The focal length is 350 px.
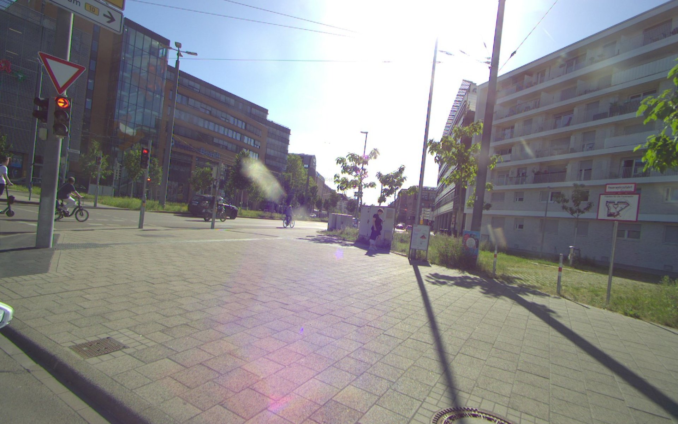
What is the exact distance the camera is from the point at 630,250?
30.0m

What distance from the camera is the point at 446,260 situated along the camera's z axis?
1207 centimetres

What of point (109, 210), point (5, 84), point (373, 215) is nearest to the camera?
point (373, 215)

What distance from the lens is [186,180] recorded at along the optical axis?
75878 mm

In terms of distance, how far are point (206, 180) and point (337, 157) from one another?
115 feet

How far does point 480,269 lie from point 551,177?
3138cm

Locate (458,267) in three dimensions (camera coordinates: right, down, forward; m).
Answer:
(3.92, 1.47, 11.63)

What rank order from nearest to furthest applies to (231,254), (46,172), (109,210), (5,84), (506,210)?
(231,254) < (109,210) < (506,210) < (5,84) < (46,172)

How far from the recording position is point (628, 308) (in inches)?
295

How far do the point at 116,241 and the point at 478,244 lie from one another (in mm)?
11113

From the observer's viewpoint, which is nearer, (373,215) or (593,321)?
(593,321)

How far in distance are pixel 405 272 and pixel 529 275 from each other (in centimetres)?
544

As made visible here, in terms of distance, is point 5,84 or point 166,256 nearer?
point 166,256

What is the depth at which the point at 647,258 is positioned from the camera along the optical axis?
1136 inches

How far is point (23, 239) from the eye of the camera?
862 cm

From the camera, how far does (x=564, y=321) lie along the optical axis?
5.80 m

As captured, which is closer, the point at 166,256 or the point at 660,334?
the point at 660,334

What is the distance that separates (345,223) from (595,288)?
18438 mm

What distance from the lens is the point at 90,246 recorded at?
850 centimetres

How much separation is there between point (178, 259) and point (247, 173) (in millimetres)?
28610

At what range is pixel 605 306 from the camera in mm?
7445

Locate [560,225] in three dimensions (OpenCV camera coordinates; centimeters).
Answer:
(2295, 46, 3638)

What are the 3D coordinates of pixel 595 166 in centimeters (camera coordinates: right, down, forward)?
(2423, -498, 3308)
